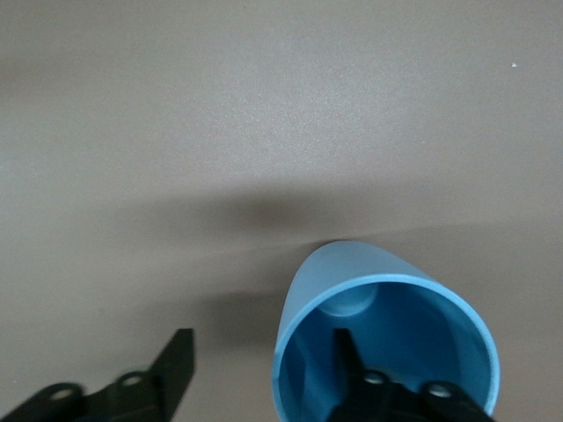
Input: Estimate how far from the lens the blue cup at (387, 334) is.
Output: 197 millimetres.
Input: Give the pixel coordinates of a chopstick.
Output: Not found.
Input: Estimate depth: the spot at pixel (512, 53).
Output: 194 millimetres.
